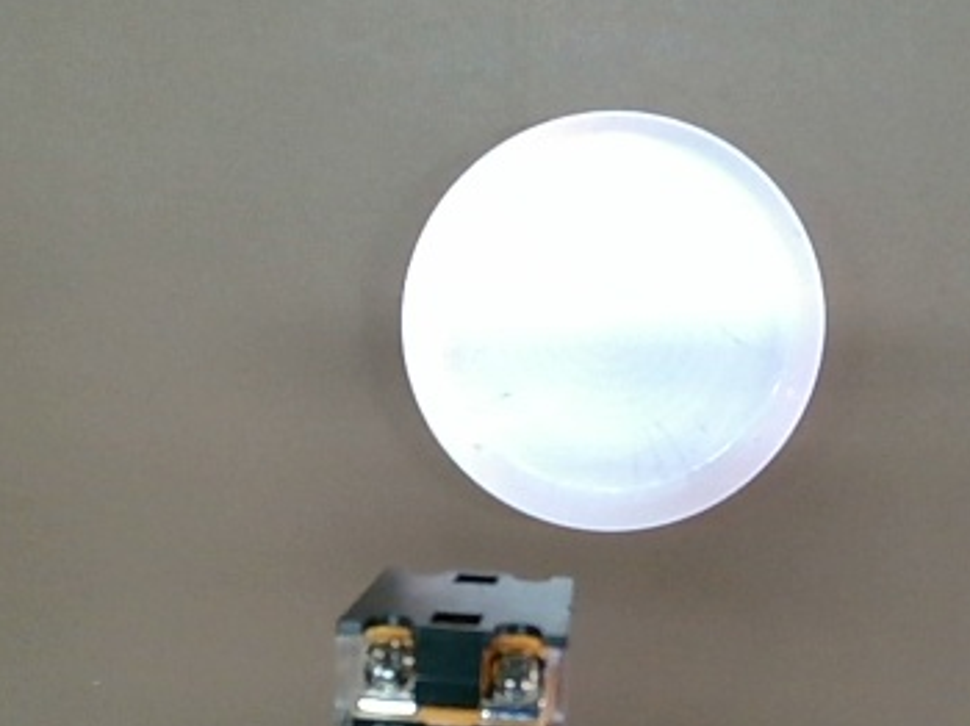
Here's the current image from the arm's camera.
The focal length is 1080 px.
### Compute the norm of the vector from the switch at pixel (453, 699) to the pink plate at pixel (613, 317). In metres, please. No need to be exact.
0.36 m

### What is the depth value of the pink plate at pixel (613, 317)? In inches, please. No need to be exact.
19 in

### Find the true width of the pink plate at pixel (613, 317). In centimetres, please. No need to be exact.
18 cm

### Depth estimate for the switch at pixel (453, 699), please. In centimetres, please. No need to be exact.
13 cm

